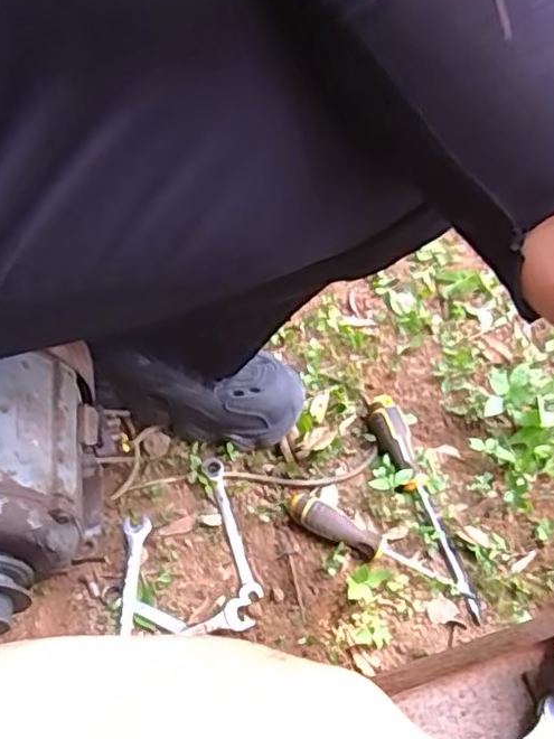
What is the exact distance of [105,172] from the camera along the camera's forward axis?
0.402 meters

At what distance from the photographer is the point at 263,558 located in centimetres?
62.7

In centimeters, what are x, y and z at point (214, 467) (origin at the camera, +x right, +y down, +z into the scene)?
(-6.2, 10.3, 67.8)

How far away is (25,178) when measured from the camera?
1.328 feet

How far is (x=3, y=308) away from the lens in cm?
43.0

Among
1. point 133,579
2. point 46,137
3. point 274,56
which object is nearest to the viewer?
point 274,56

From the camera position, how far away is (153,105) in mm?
391

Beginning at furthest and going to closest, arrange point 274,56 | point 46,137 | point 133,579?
point 133,579, point 46,137, point 274,56

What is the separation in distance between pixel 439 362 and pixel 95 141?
0.492 metres

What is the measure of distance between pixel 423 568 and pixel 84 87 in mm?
465

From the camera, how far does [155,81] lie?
393 millimetres

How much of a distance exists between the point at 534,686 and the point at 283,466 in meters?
0.437

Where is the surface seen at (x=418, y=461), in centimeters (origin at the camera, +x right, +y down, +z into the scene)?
(14.4, 10.1, 70.3)

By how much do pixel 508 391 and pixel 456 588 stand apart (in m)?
0.208

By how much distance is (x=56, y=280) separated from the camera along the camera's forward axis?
423 mm

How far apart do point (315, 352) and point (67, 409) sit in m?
0.299

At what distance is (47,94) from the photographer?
408mm

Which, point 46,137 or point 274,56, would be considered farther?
point 46,137

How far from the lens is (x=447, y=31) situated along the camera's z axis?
0.999 ft

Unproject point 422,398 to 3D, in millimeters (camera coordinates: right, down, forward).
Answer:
(159, 40, 769)

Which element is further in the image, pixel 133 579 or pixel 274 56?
pixel 133 579

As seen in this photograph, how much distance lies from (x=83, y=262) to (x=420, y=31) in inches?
8.38
